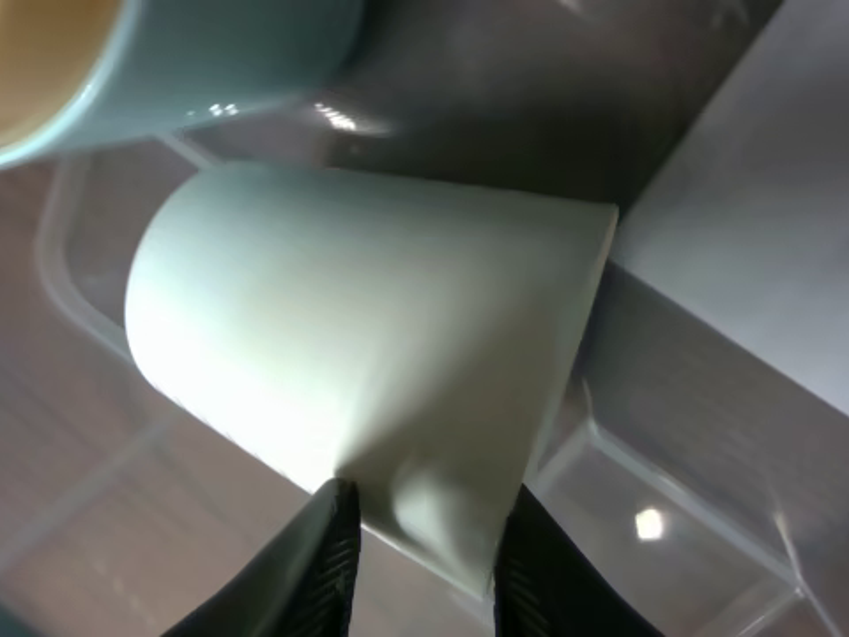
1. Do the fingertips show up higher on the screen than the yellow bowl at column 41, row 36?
No.
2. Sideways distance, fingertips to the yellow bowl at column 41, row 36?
Left: 39 mm.
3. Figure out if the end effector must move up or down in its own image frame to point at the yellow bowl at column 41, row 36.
Up.
